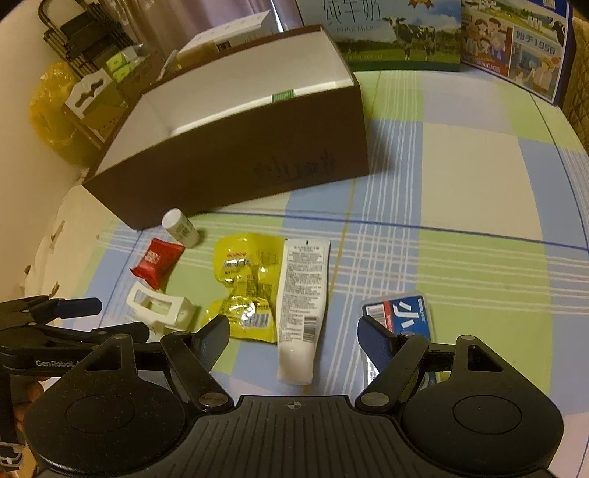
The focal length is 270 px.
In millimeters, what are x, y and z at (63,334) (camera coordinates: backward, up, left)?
(-125, -51, 148)

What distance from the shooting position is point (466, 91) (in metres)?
0.32

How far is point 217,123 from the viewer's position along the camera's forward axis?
21.7 centimetres

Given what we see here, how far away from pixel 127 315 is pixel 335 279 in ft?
0.82

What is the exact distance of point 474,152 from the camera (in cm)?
26.5

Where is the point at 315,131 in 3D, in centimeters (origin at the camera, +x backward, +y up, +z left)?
(-23.2, 11.2, -1.9)

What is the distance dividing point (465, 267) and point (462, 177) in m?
0.11

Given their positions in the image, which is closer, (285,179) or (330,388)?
(330,388)

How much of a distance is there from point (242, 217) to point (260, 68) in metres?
0.27

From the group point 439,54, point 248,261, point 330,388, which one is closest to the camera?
point 330,388

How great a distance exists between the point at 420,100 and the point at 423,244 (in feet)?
0.81

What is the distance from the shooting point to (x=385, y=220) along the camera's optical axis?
258 mm

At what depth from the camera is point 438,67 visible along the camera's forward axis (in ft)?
1.16

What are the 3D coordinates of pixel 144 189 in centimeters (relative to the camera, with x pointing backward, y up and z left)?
(-28.2, 7.6, 17.4)

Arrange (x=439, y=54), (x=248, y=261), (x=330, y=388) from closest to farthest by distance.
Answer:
(x=330, y=388), (x=248, y=261), (x=439, y=54)

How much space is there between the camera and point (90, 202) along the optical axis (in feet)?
3.33

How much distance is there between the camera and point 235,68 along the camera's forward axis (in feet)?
1.20

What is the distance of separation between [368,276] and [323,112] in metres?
0.15

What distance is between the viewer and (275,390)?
210 millimetres

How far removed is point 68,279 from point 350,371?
3.830ft

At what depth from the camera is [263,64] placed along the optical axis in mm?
366

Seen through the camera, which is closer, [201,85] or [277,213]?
[277,213]
